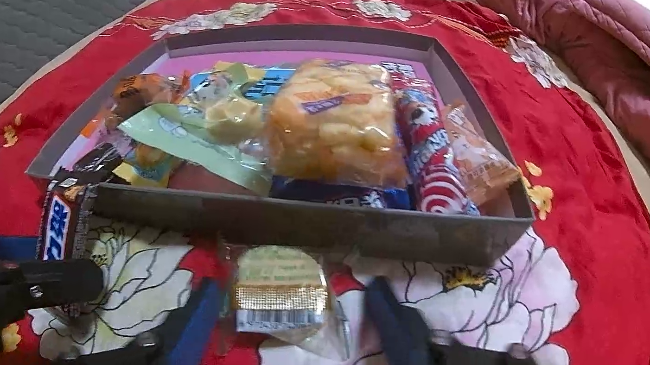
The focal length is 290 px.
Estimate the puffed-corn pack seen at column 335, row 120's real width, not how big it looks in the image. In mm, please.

approximately 46 mm

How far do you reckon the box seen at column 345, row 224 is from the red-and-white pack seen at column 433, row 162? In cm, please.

approximately 5.3 cm

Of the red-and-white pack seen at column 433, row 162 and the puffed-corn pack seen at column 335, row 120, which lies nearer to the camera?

the puffed-corn pack

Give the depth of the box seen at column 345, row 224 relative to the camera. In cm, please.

approximately 10.8 cm

